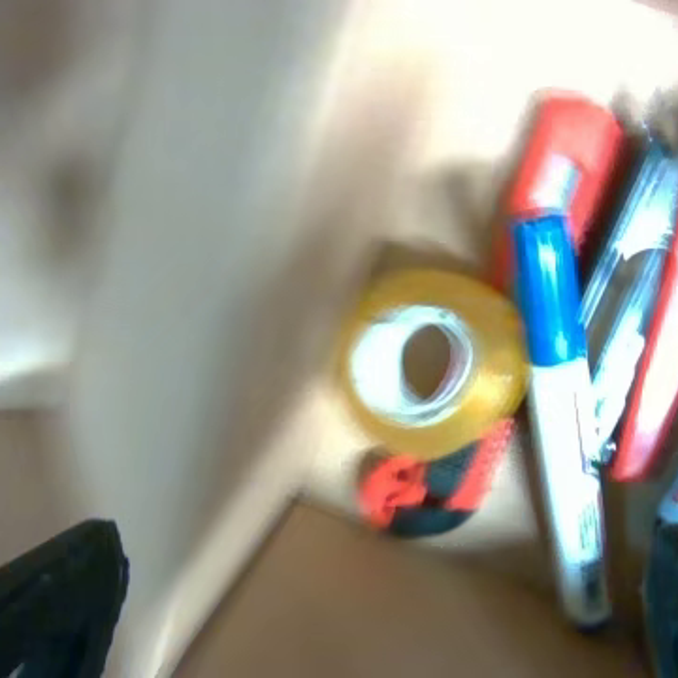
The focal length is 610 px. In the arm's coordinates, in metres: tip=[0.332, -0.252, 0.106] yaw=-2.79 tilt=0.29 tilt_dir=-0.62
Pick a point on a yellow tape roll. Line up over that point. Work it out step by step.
Yellow tape roll: pixel (419, 300)
Going straight down, the gripper lands at: (425, 382)
Offset right in the picture ≈ -0.002 m
Offset up in the picture ≈ 0.026 m
Picture right, in the arm's axes = (cos(yaw), sin(yaw)) = (cos(-2.79), sin(-2.79)) = (-0.939, -0.344)
Picture up, in the arm's axes = (-sin(yaw), cos(yaw)) = (0.344, -0.939)
Move = offset right * picture right + offset up * picture up = -0.002 * (-0.939, -0.344) + 0.026 * (0.344, -0.939) = (0.011, -0.024) m
New position = tip + move = (0.332, -0.252) + (0.011, -0.024) = (0.343, -0.276) m
Length of the move = sqrt(0.011^2 + (-0.024)^2) = 0.026 m
Lined up already (within 0.02 m)? 0.026 >= 0.02, so no
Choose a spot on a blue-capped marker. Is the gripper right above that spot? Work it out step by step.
Blue-capped marker: pixel (562, 398)
Going straight down, the gripper lands at: (425, 382)
Offset right in the picture ≈ 0.040 m
Offset up in the picture ≈ -0.001 m
Picture right, in the arm's axes = (cos(yaw), sin(yaw)) = (cos(-2.79), sin(-2.79)) = (-0.939, -0.344)
Picture up, in the arm's axes = (-sin(yaw), cos(yaw)) = (0.344, -0.939)
Move = offset right * picture right + offset up * picture up = 0.040 * (-0.939, -0.344) + (-0.001) * (0.344, -0.939) = (-0.038, -0.013) m
New position = tip + move = (0.332, -0.252) + (-0.038, -0.013) = (0.294, -0.265) m
Length of the move = sqrt((-0.038)^2 + (-0.013)^2) = 0.040 m
Lined up (within 0.02 m)? 0.040 >= 0.02, so no
